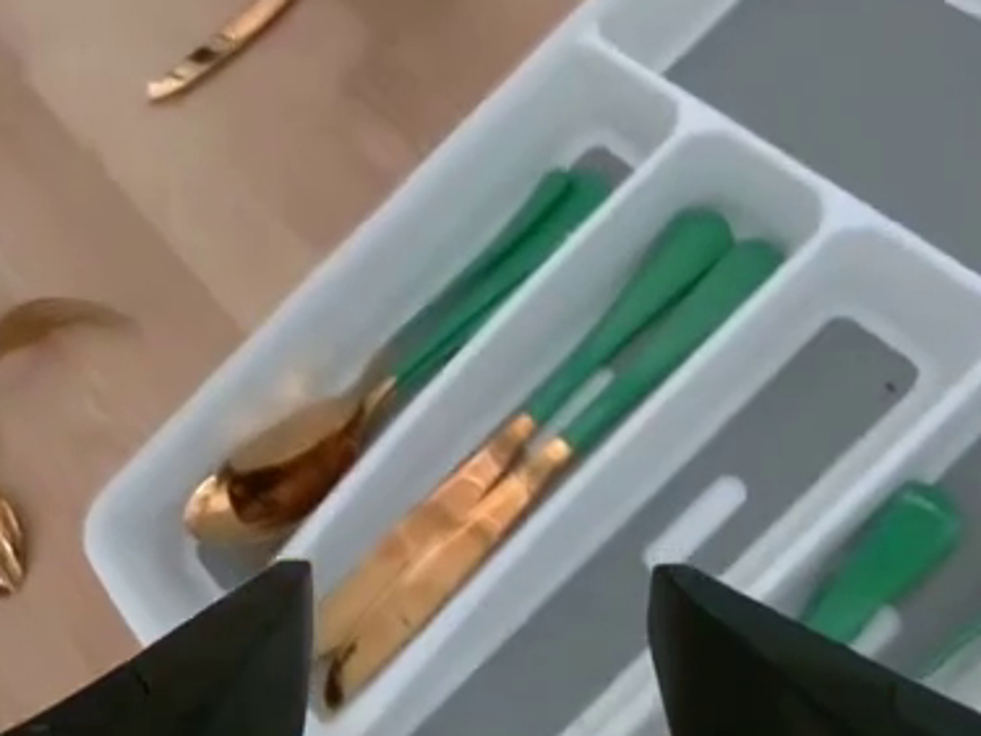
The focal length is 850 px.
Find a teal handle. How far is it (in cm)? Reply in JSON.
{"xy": [710, 296], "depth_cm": 29.7}
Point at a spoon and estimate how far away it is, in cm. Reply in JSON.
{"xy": [45, 314], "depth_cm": 40.3}
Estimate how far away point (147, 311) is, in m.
0.39
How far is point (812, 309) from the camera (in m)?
0.28
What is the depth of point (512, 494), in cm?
30.3
